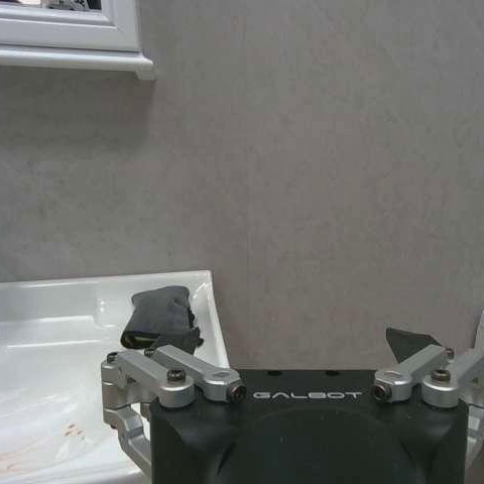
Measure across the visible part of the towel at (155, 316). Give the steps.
True size ≈ 10.8 cm
Edge pixels: (131, 315), (196, 320)
Size in the image = √((196 - 131)² + (320 - 315)²) = 65 px
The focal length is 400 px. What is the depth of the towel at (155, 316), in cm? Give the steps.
Depth = focal length · true size / size in the image = 400 · 10.8 / 65 = 66.5 cm
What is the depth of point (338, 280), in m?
0.889
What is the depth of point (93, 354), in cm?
66.6
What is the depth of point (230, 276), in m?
0.831
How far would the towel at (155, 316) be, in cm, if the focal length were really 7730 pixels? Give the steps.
Depth = focal length · true size / size in the image = 7730 · 10.8 / 65 = 1284.4 cm
